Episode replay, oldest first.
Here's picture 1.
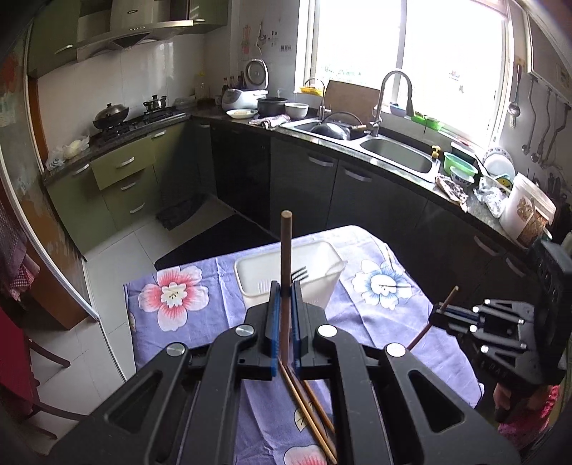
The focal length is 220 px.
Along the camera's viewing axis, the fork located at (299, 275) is 0.283 m out.
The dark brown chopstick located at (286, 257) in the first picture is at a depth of 0.122 m.
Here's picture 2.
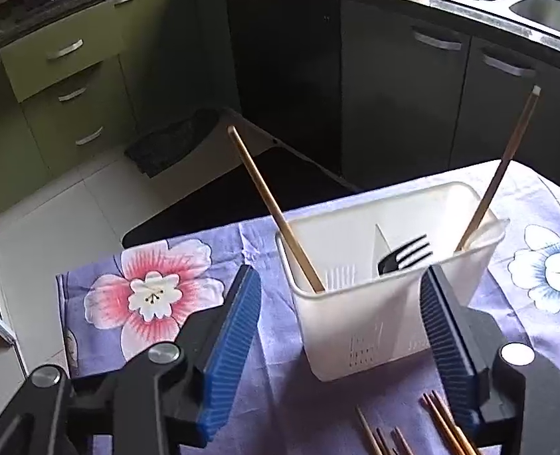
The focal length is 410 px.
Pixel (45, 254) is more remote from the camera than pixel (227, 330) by 1.386 m.
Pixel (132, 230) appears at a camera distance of 1.523 m.
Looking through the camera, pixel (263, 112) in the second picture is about 1.665 m away.
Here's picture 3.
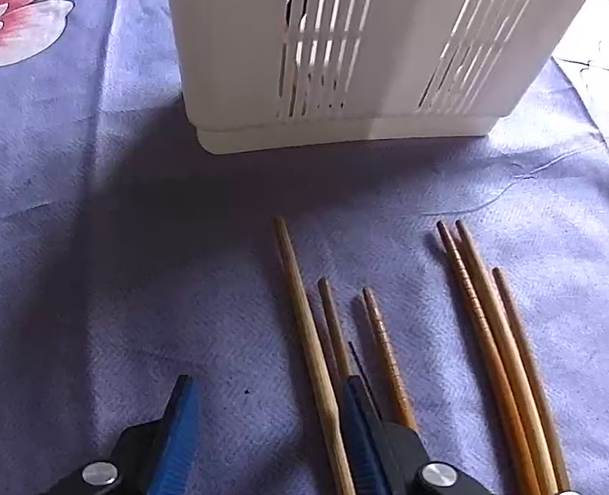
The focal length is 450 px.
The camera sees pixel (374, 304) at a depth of 0.149 m.
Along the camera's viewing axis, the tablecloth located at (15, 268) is 0.140 m out.
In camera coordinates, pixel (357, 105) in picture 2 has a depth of 1.179 m.
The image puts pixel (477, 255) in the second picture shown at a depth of 0.238 m.
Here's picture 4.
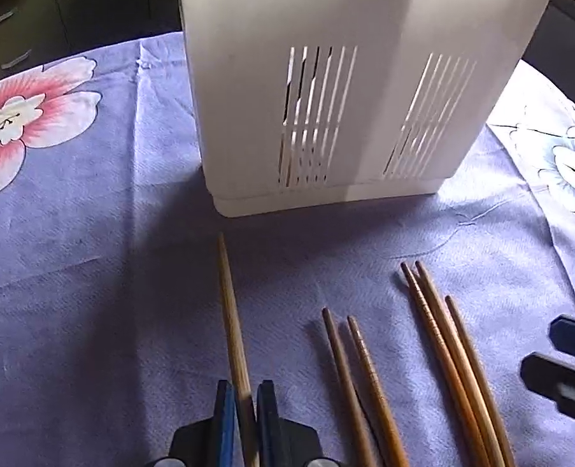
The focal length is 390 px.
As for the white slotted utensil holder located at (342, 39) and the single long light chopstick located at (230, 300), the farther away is the single long light chopstick.
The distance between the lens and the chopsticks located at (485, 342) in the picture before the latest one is 0.147 m.
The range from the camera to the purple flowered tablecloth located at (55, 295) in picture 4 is 0.161 m.
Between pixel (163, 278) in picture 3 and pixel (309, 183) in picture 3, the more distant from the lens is pixel (309, 183) in picture 3.
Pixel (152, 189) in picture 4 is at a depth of 0.200 m.
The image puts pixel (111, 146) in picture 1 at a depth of 1.053 m.
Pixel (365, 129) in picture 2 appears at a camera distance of 1.212 m.
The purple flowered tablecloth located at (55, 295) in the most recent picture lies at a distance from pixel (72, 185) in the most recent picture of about 0.070 m.
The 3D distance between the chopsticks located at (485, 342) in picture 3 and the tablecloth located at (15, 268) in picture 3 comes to 0.171 m.
